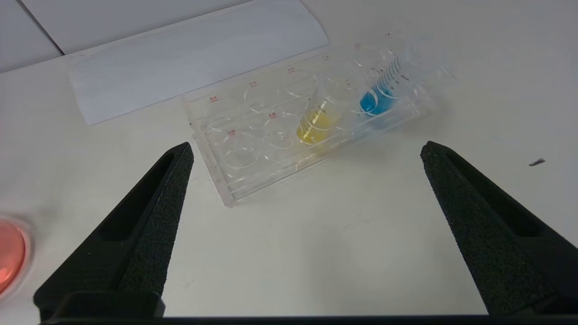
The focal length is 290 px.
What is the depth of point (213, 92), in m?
0.33
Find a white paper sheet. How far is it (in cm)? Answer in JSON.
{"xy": [171, 61], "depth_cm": 34.6}
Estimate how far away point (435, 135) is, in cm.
32.8
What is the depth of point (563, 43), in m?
0.41
